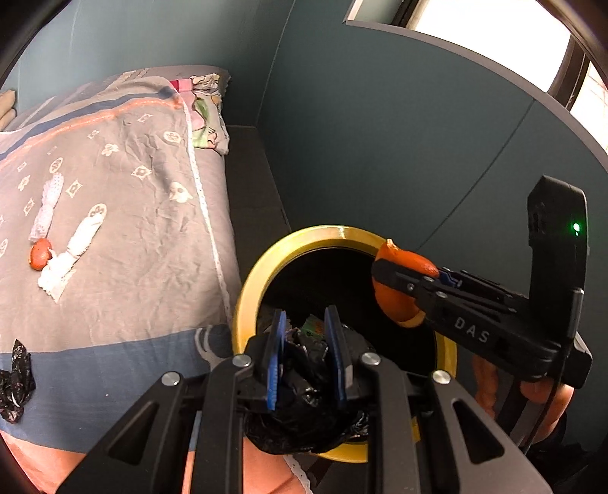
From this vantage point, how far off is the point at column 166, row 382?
about 6.2 centimeters

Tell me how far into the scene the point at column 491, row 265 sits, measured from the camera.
about 27.8 centimeters

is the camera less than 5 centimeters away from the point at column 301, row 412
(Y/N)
N

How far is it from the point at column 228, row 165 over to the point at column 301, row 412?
about 129.1 centimeters

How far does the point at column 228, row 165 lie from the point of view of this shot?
about 116.2 centimeters

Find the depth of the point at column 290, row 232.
about 100.5 centimeters

